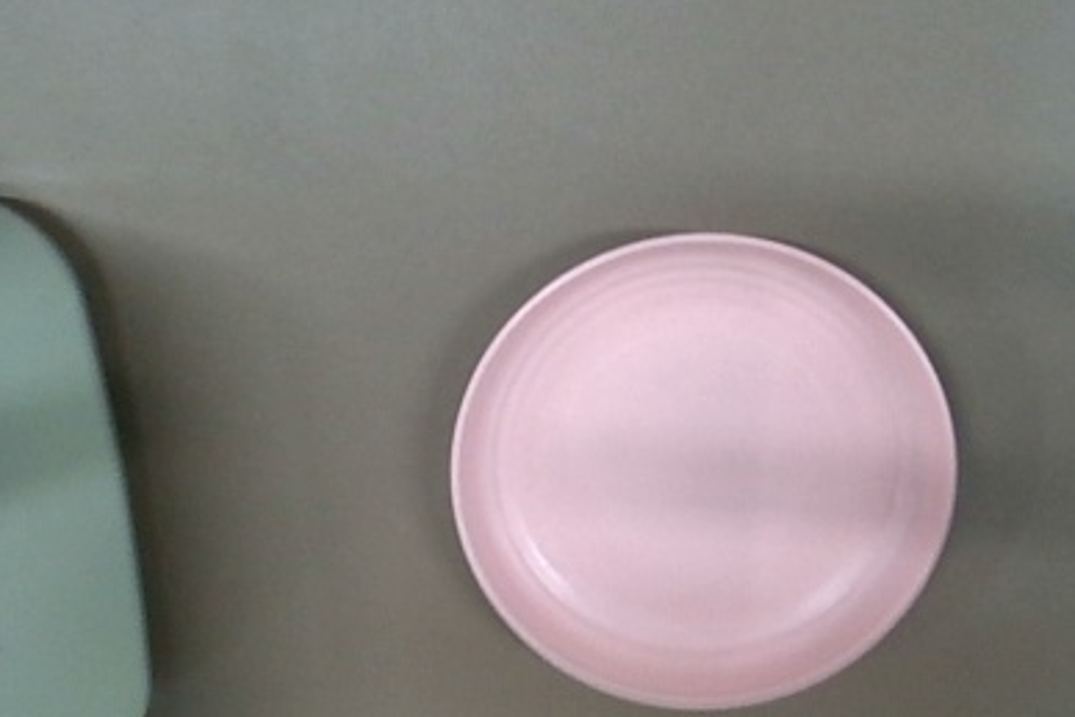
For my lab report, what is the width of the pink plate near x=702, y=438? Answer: 200 mm
